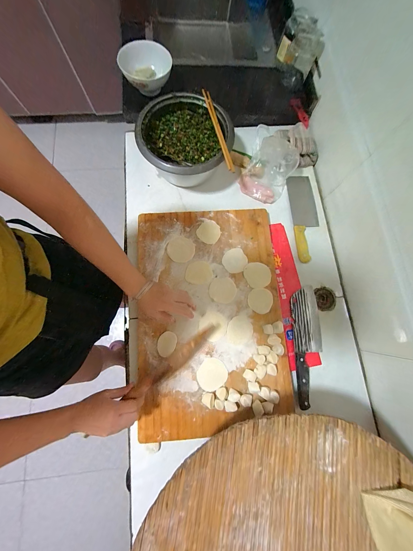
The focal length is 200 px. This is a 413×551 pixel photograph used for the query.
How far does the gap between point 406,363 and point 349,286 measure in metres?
0.21

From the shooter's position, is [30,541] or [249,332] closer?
[249,332]

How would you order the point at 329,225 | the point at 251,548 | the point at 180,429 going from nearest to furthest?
the point at 251,548 → the point at 180,429 → the point at 329,225

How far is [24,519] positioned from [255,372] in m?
1.59

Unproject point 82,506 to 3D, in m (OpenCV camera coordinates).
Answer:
(-0.633, 1.179, 1.039)

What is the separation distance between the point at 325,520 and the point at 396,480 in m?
0.14

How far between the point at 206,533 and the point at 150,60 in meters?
1.09

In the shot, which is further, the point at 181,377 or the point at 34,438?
the point at 181,377

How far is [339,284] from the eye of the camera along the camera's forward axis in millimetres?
608

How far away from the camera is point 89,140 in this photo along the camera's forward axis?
1.46 m

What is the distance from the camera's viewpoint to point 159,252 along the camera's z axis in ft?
1.83

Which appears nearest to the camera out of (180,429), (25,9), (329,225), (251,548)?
(251,548)

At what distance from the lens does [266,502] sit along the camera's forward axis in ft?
1.08

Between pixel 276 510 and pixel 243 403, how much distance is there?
16.7cm

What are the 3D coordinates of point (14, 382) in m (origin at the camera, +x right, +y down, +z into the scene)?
(-0.422, 0.236, 0.446)

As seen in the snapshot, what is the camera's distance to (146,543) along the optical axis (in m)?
0.31

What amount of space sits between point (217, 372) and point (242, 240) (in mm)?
352

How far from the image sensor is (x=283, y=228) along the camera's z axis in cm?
61.5

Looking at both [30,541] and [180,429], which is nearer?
[180,429]

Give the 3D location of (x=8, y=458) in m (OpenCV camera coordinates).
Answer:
(-0.300, 0.278, 0.308)

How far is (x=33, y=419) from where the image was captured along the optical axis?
34.6cm

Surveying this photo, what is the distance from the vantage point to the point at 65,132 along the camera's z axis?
143.7cm

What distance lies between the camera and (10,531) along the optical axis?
1.05m
